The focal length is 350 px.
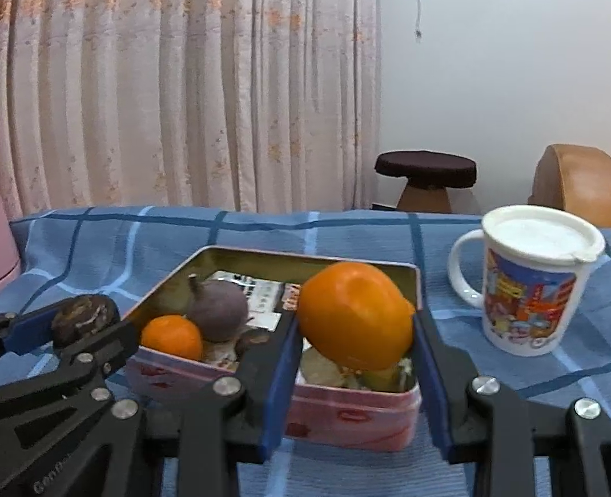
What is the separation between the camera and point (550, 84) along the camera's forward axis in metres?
1.64

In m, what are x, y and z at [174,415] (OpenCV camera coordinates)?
(-0.033, 0.040, 0.074)

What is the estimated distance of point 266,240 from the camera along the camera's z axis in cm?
35.1

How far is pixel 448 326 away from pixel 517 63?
89.79 inches

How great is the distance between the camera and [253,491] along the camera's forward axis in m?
0.15

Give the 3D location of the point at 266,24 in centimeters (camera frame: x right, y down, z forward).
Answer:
(-22.0, -106.7, 143.5)

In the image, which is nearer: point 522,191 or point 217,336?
point 217,336

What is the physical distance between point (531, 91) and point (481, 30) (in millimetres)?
537

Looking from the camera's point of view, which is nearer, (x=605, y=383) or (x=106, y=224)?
(x=605, y=383)

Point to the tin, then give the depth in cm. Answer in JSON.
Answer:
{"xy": [352, 412], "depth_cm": 16.3}

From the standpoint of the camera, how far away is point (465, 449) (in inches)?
2.36

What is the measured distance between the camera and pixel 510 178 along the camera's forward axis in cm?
206.4

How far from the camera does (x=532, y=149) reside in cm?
188.9

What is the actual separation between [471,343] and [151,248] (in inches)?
13.10

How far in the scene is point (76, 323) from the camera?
0.463 ft

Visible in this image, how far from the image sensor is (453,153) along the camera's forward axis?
2253 millimetres

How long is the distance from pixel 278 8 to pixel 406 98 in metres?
1.23

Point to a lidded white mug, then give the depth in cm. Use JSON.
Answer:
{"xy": [530, 281], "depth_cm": 19.5}

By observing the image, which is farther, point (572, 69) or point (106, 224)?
point (572, 69)
